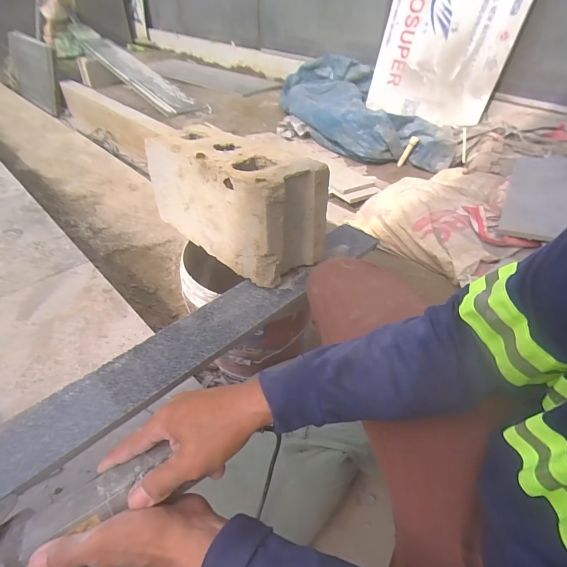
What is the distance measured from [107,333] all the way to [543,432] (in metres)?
0.84

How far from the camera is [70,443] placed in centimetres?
41.0

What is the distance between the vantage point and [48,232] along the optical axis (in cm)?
113.5

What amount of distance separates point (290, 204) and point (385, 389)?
13.62 inches

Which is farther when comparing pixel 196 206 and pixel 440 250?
pixel 440 250

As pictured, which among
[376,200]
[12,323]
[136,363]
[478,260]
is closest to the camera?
[136,363]

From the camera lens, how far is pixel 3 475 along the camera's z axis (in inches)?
15.02

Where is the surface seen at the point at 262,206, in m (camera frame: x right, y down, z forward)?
(-0.031, -0.113, 0.509)

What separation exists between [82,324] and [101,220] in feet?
2.22

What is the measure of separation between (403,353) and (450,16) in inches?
97.17

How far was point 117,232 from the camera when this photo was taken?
51.66 inches

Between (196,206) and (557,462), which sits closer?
(557,462)

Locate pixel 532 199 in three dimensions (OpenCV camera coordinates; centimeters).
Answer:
(84.6, -28.6, 118.8)

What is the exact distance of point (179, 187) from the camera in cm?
68.4

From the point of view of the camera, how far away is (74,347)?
31.27 inches

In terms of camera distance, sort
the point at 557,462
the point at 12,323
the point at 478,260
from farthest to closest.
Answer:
the point at 478,260 → the point at 12,323 → the point at 557,462

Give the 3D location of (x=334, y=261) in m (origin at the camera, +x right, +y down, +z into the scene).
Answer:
(0.082, -0.035, 0.567)

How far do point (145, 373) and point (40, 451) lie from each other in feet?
0.46

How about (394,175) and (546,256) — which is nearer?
(546,256)

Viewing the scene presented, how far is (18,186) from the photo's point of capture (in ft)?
4.48

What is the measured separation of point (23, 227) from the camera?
1.16 m

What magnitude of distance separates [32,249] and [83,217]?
321mm

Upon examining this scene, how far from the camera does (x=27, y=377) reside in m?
0.73
